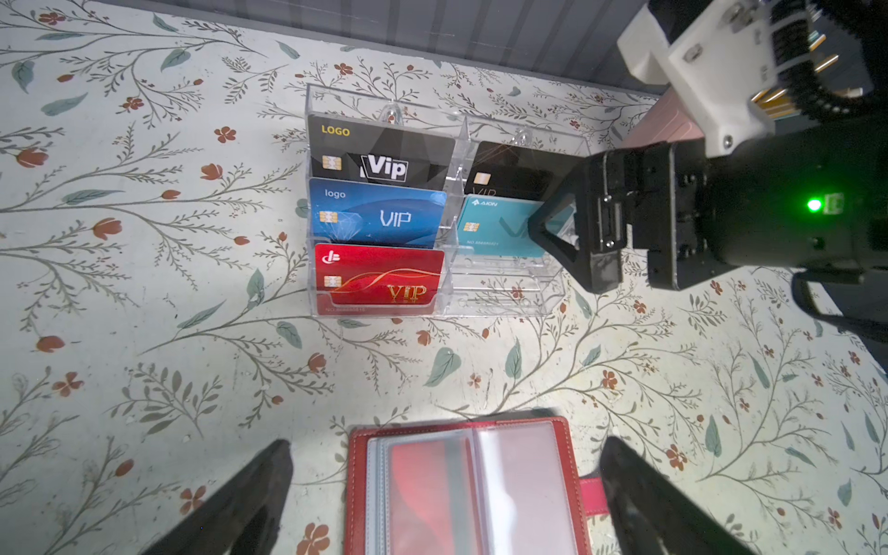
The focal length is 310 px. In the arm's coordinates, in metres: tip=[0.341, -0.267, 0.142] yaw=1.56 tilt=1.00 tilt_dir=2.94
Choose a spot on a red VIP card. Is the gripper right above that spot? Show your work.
Red VIP card: at (390, 276)
Where the gripper would land: (389, 461)
Offset right in the picture ≈ -0.011 m
Offset up in the picture ≈ 0.107 m
Picture right, in the arm's axes = (cos(yaw), sin(yaw)) = (cos(1.56), sin(1.56)) = (0.011, 1.000)
Picture up, in the arm's axes = (-sin(yaw), cos(yaw)) = (-1.000, 0.011)
Move = offset right × picture right + offset up × picture up = -0.011 × (0.011, 1.000) + 0.107 × (-1.000, 0.011) = (-0.107, -0.010) m
New position = tip + move = (0.341, -0.267) + (-0.107, -0.010) = (0.234, -0.277) m
Distance to move = √((-0.107)² + (-0.010)²) = 0.107 m
Lined up (within 0.02 m)? 0.107 ≥ 0.02, so no
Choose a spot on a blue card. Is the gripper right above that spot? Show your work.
Blue card: at (359, 212)
Where the gripper would land: (389, 461)
Offset right in the picture ≈ -0.036 m
Offset up in the picture ≈ 0.135 m
Picture right, in the arm's axes = (cos(yaw), sin(yaw)) = (cos(1.56), sin(1.56)) = (0.011, 1.000)
Picture up, in the arm's axes = (-sin(yaw), cos(yaw)) = (-1.000, 0.011)
Move = offset right × picture right + offset up × picture up = -0.036 × (0.011, 1.000) + 0.135 × (-1.000, 0.011) = (-0.135, -0.035) m
New position = tip + move = (0.341, -0.267) + (-0.135, -0.035) = (0.206, -0.302) m
Distance to move = √((-0.135)² + (-0.035)²) = 0.139 m
Lined up (within 0.02 m)? 0.139 ≥ 0.02, so no
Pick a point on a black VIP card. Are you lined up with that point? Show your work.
Black VIP card: at (359, 151)
Where the gripper would land: (389, 461)
Offset right in the picture ≈ -0.041 m
Offset up in the picture ≈ 0.158 m
Picture right, in the arm's axes = (cos(yaw), sin(yaw)) = (cos(1.56), sin(1.56)) = (0.011, 1.000)
Picture up, in the arm's axes = (-sin(yaw), cos(yaw)) = (-1.000, 0.011)
Move = offset right × picture right + offset up × picture up = -0.041 × (0.011, 1.000) + 0.158 × (-1.000, 0.011) = (-0.158, -0.039) m
New position = tip + move = (0.341, -0.267) + (-0.158, -0.039) = (0.183, -0.306) m
Distance to move = √((-0.158)² + (-0.039)²) = 0.163 m
Lined up (within 0.02 m)? 0.163 ≥ 0.02, so no
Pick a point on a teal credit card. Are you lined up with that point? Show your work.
Teal credit card: at (491, 230)
Where the gripper would land: (389, 461)
Offset right in the picture ≈ 0.060 m
Offset up in the picture ≈ 0.144 m
Picture right, in the arm's axes = (cos(yaw), sin(yaw)) = (cos(1.56), sin(1.56)) = (0.011, 1.000)
Picture up, in the arm's axes = (-sin(yaw), cos(yaw)) = (-1.000, 0.011)
Move = offset right × picture right + offset up × picture up = 0.060 × (0.011, 1.000) + 0.144 × (-1.000, 0.011) = (-0.143, 0.062) m
New position = tip + move = (0.341, -0.267) + (-0.143, 0.062) = (0.198, -0.205) m
Distance to move = √((-0.143)² + 0.062²) = 0.156 m
Lined up (within 0.02 m)? 0.156 ≥ 0.02, so no
